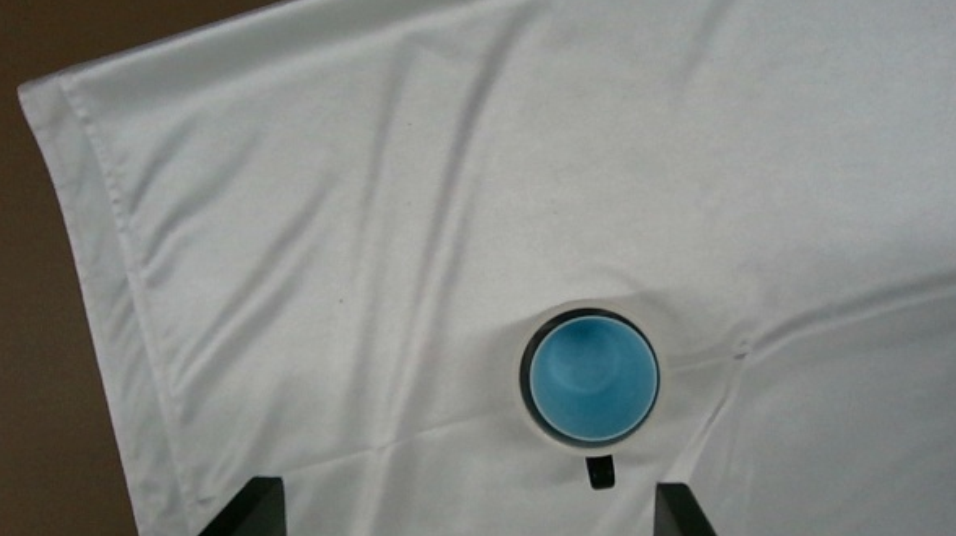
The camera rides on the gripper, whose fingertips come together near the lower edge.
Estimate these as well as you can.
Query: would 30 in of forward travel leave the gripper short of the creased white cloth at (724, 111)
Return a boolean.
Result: False
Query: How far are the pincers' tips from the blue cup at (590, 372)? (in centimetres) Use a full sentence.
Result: Right now, the blue cup at (590, 372) is 23.7 cm from the gripper tips.
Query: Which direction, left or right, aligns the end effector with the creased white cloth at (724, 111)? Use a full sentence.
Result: To grasp the creased white cloth at (724, 111), the jaws have to slide right.
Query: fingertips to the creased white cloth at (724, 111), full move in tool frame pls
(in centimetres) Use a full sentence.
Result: Go 16.6 cm to the right, 15.4 cm up and 31.0 cm forward.
